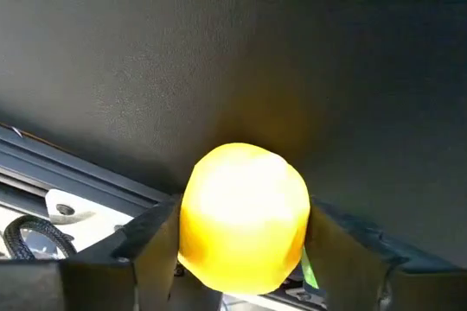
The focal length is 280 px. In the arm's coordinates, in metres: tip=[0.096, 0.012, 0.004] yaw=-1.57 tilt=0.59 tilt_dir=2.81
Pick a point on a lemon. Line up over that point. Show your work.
Lemon: at (243, 217)
Going straight down, the gripper lands at: (243, 207)
Error right in the picture: about 0.001 m
Error up in the picture: about 0.018 m, ignoring height (the point only appears below the landing spot because of the viewpoint)
Picture right, in the arm's axes = (cos(yaw), sin(yaw)) = (cos(-1.57), sin(-1.57)) = (0.001, -1.000)
Picture up, in the arm's axes = (-sin(yaw), cos(yaw)) = (1.000, 0.001)
Move = error right * picture right + error up * picture up = 0.001 * (0.001, -1.000) + 0.018 * (1.000, 0.001) = (0.018, -0.001) m
Goal = tip + move = (0.096, 0.012) + (0.018, -0.001) = (0.114, 0.011) m
Distance to move = sqrt(0.018^2 + (-0.001)^2) = 0.018 m
Lined up already (within 0.02 m)? 0.018 < 0.02, so yes
